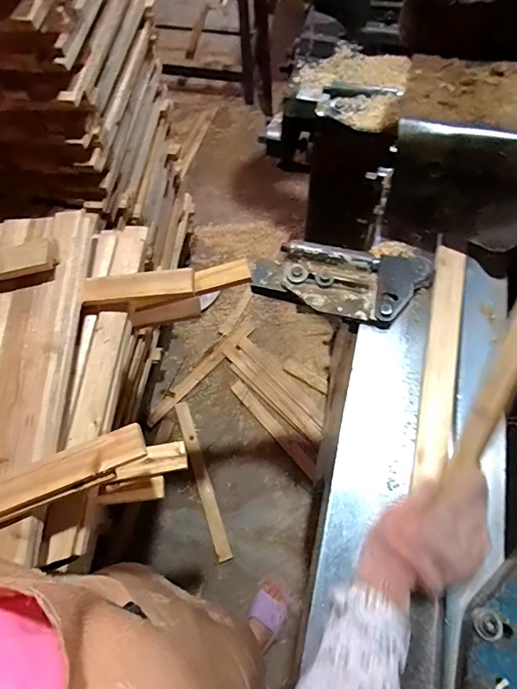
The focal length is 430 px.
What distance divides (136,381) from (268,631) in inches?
29.67

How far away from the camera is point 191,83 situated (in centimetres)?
193.8

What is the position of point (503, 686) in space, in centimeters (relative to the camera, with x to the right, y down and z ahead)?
(23.8, 33.2, 41.4)

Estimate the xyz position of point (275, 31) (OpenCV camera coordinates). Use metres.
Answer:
(0.063, -1.174, 1.599)

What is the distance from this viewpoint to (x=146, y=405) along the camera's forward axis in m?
1.408

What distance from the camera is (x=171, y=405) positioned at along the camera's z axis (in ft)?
4.618

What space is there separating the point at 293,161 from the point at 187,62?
1302mm

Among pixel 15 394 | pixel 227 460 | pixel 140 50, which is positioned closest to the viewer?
pixel 15 394

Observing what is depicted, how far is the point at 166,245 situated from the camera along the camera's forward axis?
136.1cm

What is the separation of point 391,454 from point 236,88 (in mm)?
1908

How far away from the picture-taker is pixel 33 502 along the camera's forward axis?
48.9 centimetres

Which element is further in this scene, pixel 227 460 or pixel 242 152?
pixel 242 152

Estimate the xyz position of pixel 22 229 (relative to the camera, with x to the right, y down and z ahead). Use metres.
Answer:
(-0.363, -0.177, 0.655)

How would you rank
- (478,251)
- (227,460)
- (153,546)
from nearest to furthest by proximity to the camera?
(478,251) < (153,546) < (227,460)

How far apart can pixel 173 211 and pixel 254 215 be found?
45.3 centimetres

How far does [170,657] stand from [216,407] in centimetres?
114.3

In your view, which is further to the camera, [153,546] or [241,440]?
[241,440]

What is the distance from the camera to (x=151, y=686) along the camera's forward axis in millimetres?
245

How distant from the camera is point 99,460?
0.499 meters

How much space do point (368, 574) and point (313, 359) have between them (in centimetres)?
104.2

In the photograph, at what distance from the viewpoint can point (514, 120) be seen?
1.763 feet

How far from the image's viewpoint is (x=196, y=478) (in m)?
1.310

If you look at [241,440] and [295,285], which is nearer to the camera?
[295,285]
